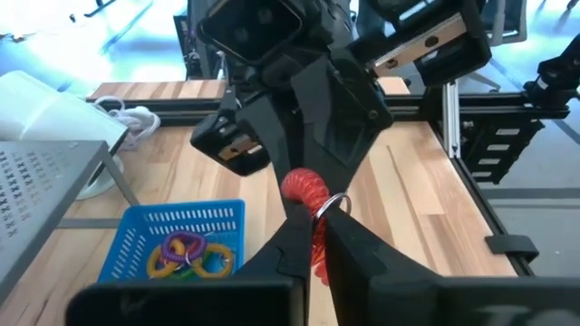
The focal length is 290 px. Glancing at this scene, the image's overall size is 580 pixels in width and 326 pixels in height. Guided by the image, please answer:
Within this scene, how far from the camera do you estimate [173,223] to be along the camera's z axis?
1.296ft

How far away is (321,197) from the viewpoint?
0.360ft

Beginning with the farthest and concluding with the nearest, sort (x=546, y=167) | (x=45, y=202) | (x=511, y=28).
(x=511, y=28)
(x=546, y=167)
(x=45, y=202)

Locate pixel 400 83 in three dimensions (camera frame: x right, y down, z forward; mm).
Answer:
(260, -197, 702)

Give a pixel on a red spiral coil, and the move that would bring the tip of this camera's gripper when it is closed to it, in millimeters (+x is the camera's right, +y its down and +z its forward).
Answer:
[304,186], offset (-5, -11, 7)

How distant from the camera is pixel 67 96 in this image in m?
0.405

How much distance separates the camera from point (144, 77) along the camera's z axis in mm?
2457

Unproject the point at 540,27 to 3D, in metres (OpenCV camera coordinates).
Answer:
(2.671, -1.486, 3.120)

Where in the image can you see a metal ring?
(334,204)

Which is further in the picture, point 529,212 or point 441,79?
point 529,212

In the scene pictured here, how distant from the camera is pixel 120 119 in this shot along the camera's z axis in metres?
0.481

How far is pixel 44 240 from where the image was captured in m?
0.241

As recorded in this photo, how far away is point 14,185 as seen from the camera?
27.4 centimetres

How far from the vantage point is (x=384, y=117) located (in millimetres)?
162

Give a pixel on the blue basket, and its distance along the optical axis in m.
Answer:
(136, 225), 0.381 m

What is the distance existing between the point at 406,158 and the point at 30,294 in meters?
0.575

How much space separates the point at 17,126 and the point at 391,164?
542 mm

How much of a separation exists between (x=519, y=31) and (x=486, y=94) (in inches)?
70.90

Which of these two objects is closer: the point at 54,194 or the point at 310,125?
the point at 310,125

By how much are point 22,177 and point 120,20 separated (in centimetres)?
406.3
